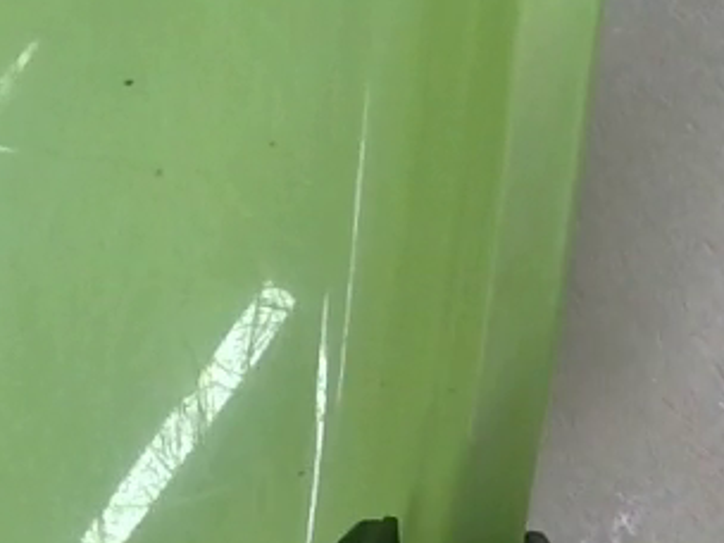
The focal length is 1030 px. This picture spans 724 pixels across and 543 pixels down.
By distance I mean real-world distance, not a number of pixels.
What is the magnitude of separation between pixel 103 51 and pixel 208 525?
86mm

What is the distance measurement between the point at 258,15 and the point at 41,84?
0.039 m

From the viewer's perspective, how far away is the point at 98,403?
19.3 cm

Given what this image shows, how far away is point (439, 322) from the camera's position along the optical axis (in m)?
0.177

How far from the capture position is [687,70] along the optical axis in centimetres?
17.6

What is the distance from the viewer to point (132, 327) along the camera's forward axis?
0.623 ft

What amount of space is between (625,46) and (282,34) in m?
0.058

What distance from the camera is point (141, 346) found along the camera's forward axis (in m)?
0.190

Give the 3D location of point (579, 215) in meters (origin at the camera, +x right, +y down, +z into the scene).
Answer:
(0.039, -0.010, 0.183)

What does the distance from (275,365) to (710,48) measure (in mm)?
95

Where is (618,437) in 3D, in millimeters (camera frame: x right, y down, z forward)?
(48, 31, 188)

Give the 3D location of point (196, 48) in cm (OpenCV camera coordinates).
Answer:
(-2.7, -3.7, 18.1)

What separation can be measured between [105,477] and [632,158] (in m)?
0.112

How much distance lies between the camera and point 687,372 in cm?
18.5

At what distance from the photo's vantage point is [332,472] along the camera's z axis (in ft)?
0.619

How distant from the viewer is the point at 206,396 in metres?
0.190

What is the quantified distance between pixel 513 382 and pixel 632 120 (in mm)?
81

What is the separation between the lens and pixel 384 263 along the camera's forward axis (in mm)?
181
